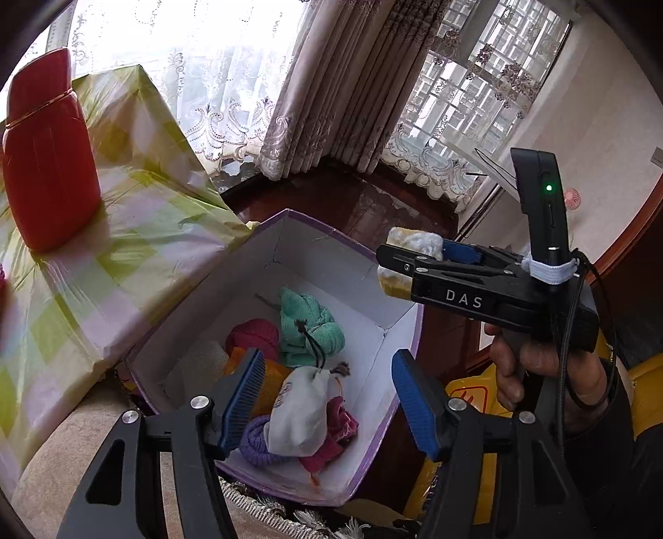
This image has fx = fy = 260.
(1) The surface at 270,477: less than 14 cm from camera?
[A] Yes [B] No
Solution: B
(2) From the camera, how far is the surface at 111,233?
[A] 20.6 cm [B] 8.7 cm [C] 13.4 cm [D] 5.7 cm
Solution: A
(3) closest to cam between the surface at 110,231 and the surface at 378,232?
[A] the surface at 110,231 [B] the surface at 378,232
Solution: A
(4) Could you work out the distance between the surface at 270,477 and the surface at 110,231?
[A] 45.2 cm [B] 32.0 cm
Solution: B
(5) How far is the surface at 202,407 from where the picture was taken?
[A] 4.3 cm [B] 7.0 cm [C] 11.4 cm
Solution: B
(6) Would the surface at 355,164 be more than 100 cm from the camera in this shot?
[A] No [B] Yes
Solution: B
